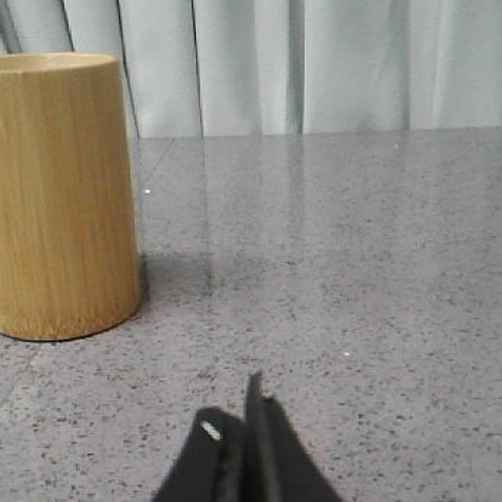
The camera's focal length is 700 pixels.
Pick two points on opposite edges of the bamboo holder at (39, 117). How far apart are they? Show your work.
Actual size ≈ 14.9 cm
Edges: (29, 54), (64, 338)
Size in pixels = sqrt((64 - 29)^2 + (338 - 54)^2) = 286 px
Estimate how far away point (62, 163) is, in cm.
31.9
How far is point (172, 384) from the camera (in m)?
0.31
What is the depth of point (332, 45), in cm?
71.3
